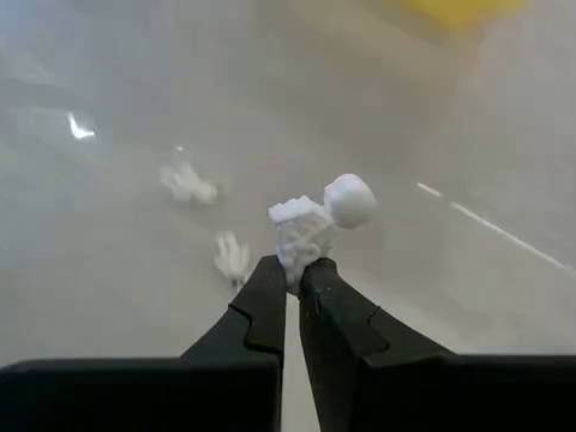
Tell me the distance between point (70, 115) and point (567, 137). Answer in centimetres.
The distance is about 28.3cm.
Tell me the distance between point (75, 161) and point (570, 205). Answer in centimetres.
The distance is about 28.2cm.
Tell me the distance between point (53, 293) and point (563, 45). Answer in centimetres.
The distance is about 32.4cm.
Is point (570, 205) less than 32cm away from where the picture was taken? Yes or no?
Yes
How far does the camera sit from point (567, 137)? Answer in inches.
About 7.9in.
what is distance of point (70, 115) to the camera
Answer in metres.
Depth: 0.241m.
